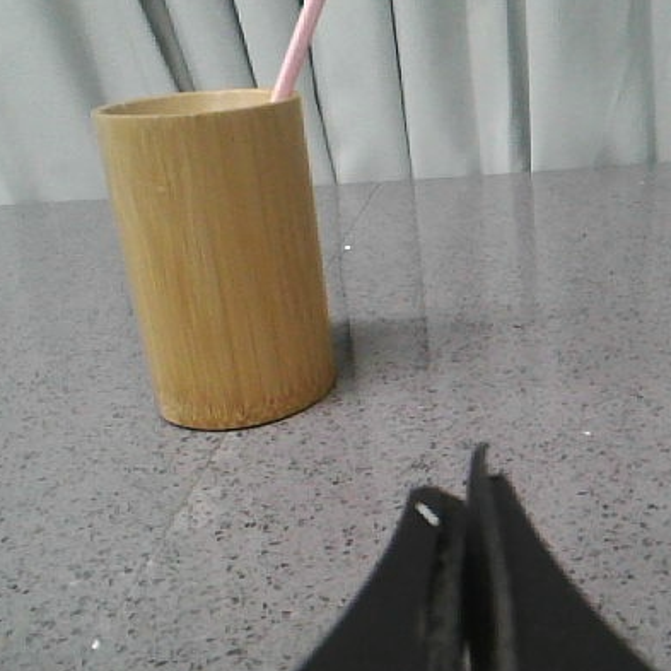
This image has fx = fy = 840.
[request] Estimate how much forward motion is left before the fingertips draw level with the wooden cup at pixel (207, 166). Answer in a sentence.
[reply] The gripper's remaining advance to be level with the wooden cup is 0.214m.
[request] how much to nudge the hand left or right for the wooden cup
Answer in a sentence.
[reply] Laterally, the wooden cup lies away from the gripper tips by 0.094m left.
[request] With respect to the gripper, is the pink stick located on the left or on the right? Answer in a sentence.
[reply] Relative to the end effector, the pink stick falls on the left.
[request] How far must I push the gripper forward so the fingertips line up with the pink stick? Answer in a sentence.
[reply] To be level with the pink stick, the gripper must still advance 0.264m.
